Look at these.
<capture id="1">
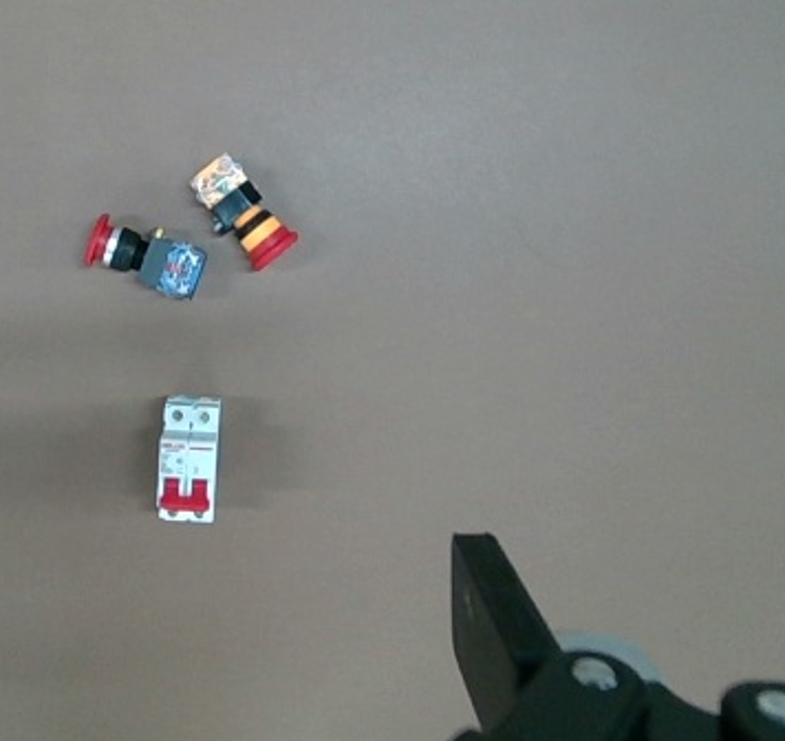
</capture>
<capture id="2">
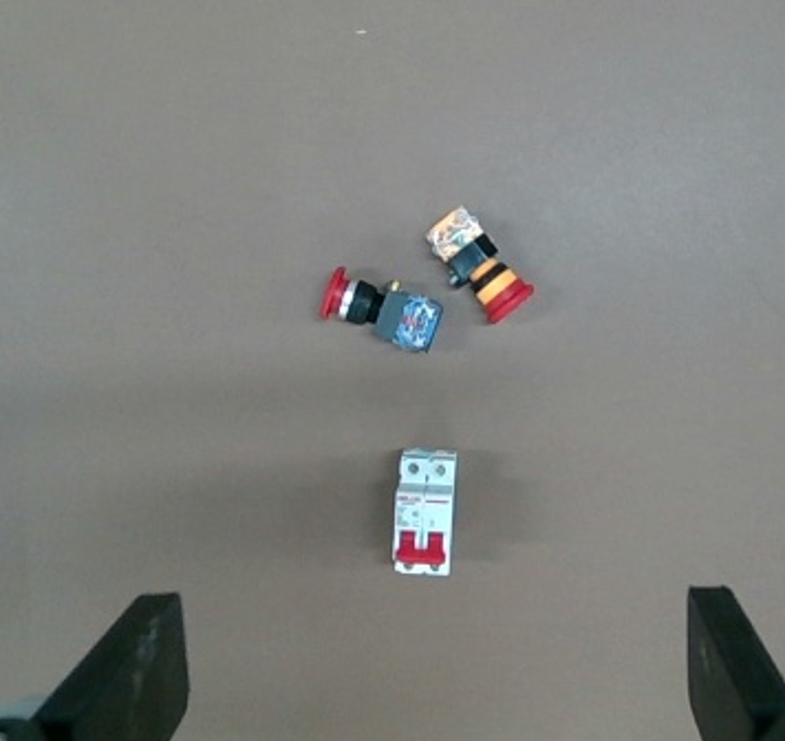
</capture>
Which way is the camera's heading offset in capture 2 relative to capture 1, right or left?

left

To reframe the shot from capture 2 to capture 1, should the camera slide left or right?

right

